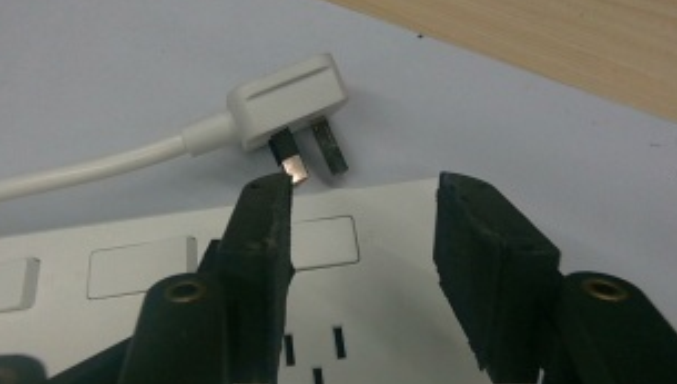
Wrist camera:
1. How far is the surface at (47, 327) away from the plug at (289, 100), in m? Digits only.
0.090
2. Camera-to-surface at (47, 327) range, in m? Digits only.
0.123
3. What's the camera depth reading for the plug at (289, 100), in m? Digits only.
0.144
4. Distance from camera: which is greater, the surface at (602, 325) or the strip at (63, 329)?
strip at (63, 329)
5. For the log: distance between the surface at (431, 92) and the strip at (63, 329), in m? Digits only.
0.143
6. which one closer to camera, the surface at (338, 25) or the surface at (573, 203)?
surface at (573, 203)
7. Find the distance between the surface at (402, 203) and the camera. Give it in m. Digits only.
0.137
